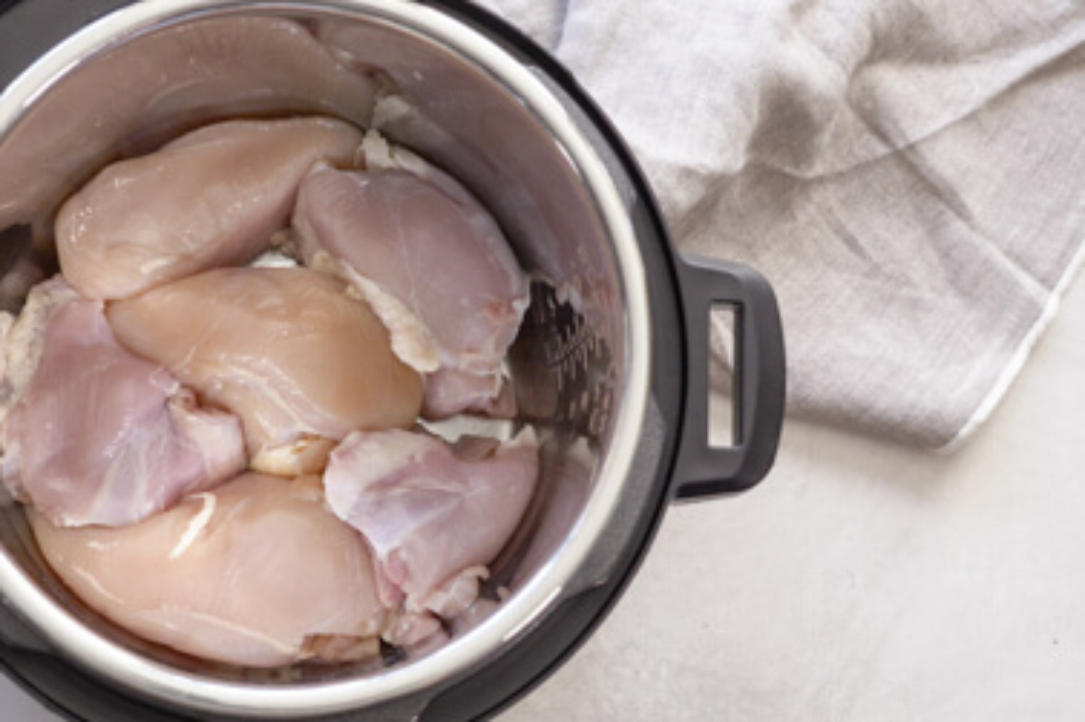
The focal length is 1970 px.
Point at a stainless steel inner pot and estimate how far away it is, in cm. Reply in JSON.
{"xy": [418, 113], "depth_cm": 68.7}
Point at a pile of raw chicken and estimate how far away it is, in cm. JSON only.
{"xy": [257, 392], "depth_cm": 69.8}
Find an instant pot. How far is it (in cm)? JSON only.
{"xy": [366, 70], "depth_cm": 67.3}
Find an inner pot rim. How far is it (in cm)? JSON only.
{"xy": [58, 614], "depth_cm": 60.4}
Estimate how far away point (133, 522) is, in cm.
68.2
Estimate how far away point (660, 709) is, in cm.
76.9
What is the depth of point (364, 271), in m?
0.70
